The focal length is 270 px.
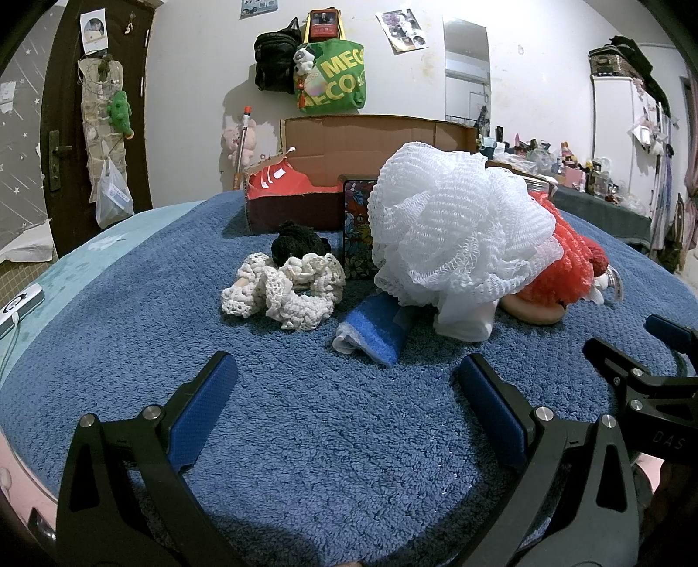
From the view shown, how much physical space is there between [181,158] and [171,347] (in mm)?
1569

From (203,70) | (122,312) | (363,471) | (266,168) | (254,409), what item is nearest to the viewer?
(363,471)

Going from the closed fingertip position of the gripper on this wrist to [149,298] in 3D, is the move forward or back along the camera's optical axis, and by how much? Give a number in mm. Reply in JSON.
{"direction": "forward", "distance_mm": 24}

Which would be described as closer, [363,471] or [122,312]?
[363,471]

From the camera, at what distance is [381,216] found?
0.351ft

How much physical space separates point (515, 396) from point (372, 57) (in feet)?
4.947

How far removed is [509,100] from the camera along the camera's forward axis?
1112mm

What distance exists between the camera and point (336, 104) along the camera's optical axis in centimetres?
105.8

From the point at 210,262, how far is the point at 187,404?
0.158 metres

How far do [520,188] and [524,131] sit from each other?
172.8 cm

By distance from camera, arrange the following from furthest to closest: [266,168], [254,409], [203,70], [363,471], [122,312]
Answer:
[203,70] > [266,168] > [122,312] > [254,409] > [363,471]

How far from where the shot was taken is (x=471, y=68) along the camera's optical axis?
1036 millimetres

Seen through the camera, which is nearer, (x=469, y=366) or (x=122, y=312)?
(x=469, y=366)

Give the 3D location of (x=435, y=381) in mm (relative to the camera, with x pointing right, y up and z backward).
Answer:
(37, -43, -102)

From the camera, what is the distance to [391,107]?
3.835ft

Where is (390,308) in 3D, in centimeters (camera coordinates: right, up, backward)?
(2.1, -1.5, -12.9)

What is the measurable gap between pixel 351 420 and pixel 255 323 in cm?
7.6

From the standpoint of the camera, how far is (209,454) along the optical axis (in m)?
0.069

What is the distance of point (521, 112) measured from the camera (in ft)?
3.744

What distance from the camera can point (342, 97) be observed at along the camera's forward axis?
102.7 cm

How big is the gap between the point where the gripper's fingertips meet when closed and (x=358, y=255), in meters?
0.064

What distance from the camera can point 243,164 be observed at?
1.207 metres

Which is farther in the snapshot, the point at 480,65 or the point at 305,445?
the point at 480,65

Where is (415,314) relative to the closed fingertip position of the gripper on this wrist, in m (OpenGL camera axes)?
(0.037, 0.016, -0.007)

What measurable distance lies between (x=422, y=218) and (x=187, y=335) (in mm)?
129

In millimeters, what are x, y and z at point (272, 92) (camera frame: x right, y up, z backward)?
(-375, 947, -1098)

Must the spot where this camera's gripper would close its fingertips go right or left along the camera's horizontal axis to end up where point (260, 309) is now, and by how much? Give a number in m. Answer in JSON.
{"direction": "left", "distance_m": 0.046}
